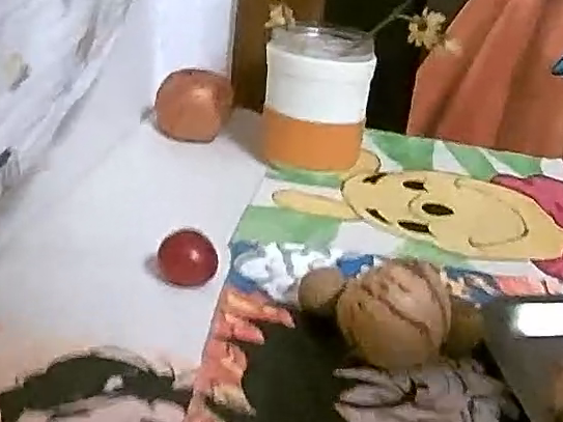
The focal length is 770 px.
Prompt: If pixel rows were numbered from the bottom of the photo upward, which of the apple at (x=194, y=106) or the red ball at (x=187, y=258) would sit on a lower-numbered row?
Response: The red ball.

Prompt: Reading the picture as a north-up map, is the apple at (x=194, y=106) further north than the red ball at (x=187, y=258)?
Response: Yes.

